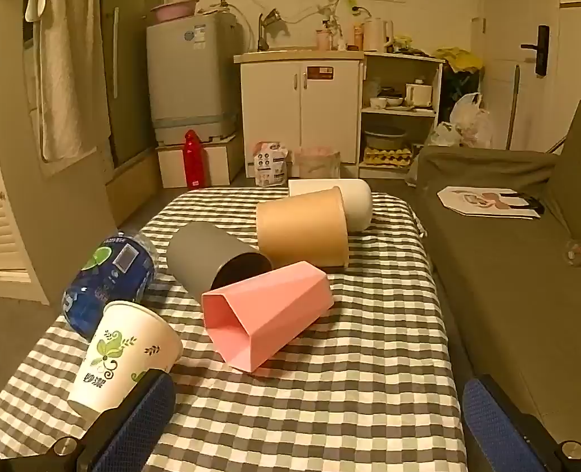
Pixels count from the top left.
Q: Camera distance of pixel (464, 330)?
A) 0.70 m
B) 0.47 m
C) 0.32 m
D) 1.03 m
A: A
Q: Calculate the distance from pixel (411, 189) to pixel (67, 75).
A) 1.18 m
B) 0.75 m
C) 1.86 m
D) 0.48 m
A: C
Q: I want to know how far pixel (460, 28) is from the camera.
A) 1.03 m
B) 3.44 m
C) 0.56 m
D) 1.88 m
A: D
